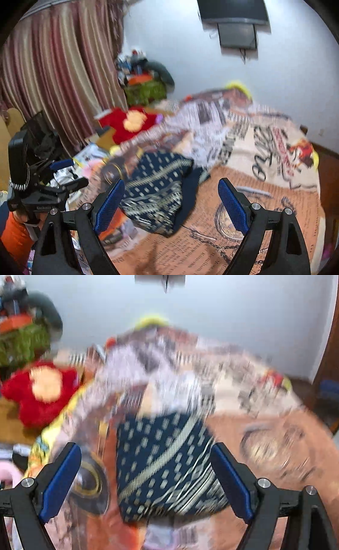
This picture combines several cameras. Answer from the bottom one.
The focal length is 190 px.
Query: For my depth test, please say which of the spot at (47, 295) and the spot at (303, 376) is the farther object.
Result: spot at (303, 376)
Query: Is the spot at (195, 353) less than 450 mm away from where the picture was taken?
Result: nope
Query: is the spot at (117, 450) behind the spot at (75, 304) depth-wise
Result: nope
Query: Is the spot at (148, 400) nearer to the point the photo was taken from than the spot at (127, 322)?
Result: yep
